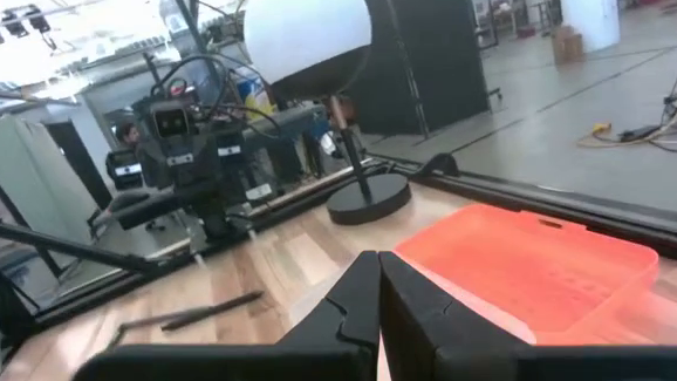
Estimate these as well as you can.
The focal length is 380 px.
Let me check the distance from the point at (186, 126) to the point at (549, 303).
Options: 0.3 meters | 0.5 meters
Answer: 0.5 meters
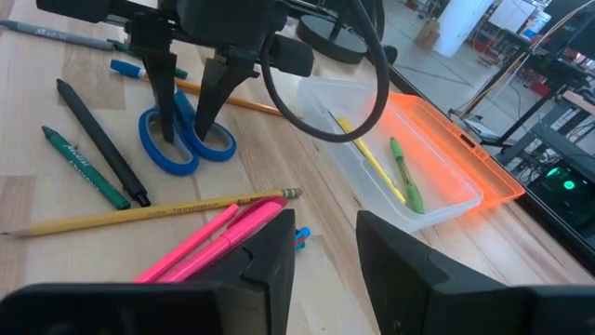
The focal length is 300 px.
Let me check the distance from the point at (548, 15) to the point at (416, 46).
Options: 1.4 meters | 4.5 meters | 2.5 meters | 7.9 meters
Answer: 2.5 meters
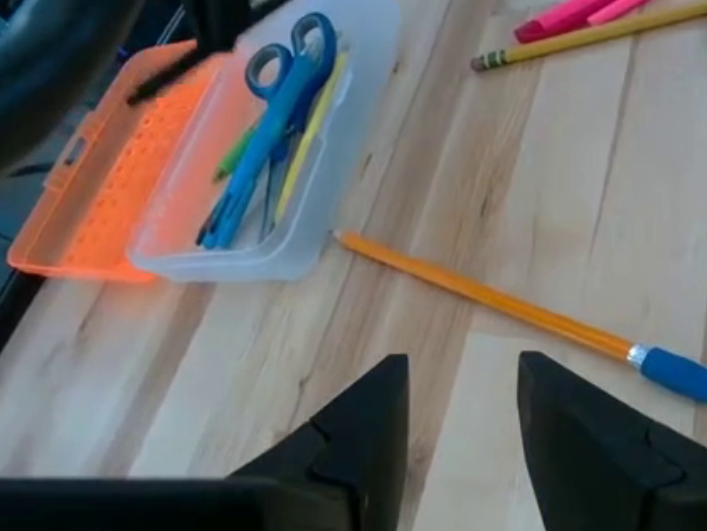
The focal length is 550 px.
Let me check the distance from the point at (14, 407) to the point at (680, 346).
Options: 0.9 meters | 0.4 meters
Answer: 0.4 meters
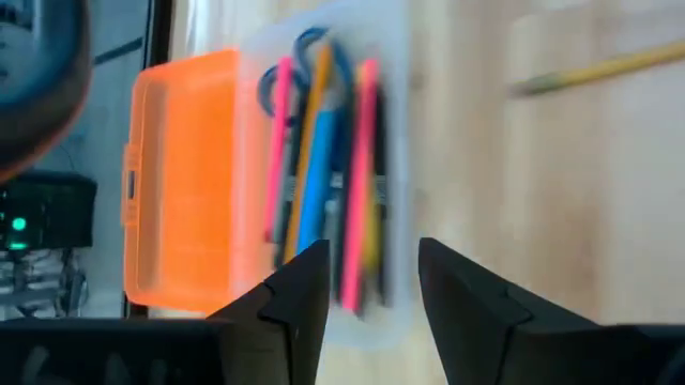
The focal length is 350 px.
Let me check the distance from the point at (575, 289) to the point at (224, 147). Report lengths in meters. Roughly is fine.
Answer: 0.3 meters
